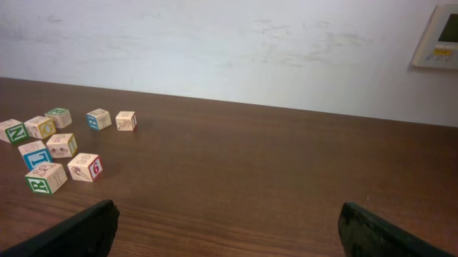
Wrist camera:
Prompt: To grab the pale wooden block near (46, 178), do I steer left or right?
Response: left

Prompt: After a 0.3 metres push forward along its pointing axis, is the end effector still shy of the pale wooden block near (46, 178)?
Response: no

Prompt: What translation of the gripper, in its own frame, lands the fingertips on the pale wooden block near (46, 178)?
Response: 0.237 metres left, 0.114 metres down and 0.172 metres forward

